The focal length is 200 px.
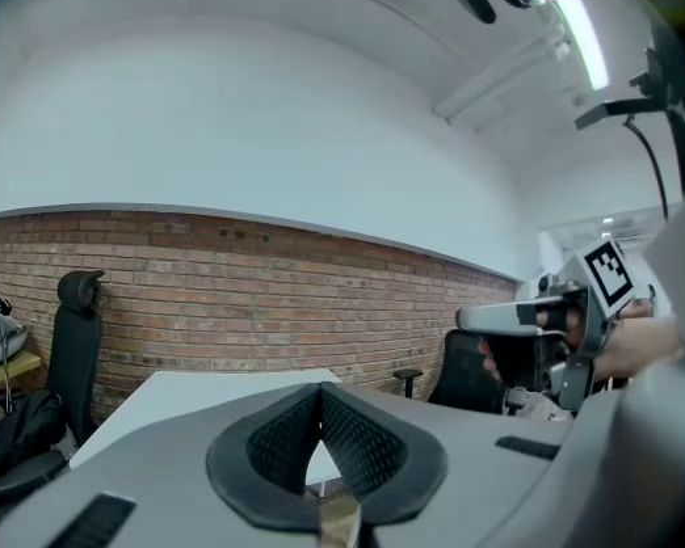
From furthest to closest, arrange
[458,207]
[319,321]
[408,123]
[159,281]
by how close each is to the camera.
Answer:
[458,207] > [408,123] > [319,321] > [159,281]

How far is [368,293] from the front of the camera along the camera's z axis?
1.068 meters

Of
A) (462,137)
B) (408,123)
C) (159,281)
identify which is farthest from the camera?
(462,137)

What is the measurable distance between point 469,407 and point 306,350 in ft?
3.472

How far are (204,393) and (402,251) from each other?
48.24 inches

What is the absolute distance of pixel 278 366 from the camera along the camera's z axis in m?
0.805

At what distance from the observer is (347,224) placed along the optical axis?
34.97 inches

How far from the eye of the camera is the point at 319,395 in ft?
0.309

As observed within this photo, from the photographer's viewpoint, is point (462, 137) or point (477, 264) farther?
point (462, 137)

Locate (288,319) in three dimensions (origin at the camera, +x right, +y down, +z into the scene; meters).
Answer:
(-0.244, 0.203, 0.851)

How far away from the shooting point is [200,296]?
68.4 centimetres

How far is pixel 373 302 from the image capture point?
1078 mm

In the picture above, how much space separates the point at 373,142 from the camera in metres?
1.028

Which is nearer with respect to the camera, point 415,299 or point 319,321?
point 319,321

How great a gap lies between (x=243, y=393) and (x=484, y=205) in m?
2.257

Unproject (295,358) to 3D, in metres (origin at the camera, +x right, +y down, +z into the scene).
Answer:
(-0.212, 0.393, 0.847)

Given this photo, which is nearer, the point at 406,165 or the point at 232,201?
the point at 232,201

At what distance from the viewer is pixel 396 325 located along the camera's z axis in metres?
1.146

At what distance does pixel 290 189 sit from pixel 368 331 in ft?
2.612

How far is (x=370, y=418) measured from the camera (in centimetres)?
6.7

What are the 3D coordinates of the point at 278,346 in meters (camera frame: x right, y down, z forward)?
(-0.283, 0.326, 0.817)

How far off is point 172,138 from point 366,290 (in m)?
1.150

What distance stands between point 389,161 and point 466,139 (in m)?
1.376
